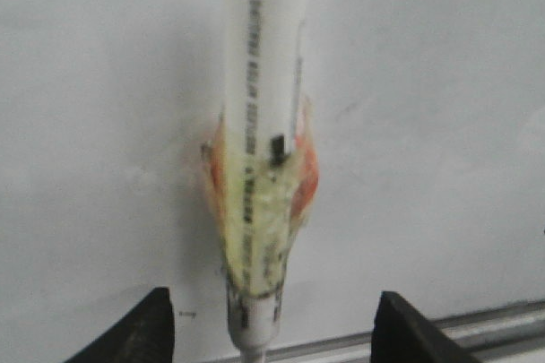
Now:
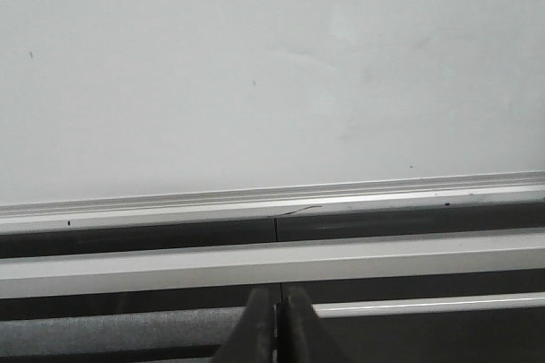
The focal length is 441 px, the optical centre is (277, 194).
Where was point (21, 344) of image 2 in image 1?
out of view
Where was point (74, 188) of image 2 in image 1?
out of view
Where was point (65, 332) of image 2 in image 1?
out of view
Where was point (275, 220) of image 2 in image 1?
out of view
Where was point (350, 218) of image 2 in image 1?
out of view
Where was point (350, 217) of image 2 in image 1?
out of view
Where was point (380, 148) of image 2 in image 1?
out of view
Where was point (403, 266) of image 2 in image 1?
out of view
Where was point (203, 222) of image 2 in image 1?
out of view
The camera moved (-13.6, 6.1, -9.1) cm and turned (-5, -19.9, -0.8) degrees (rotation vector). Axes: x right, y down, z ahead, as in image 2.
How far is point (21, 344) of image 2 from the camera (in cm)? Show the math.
Match in image 1: out of view, so can't triangulate
Depth by eye: about 32.9 cm
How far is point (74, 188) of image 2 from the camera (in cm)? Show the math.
Match in image 1: out of view, so can't triangulate
Depth by eye: about 25.3 cm
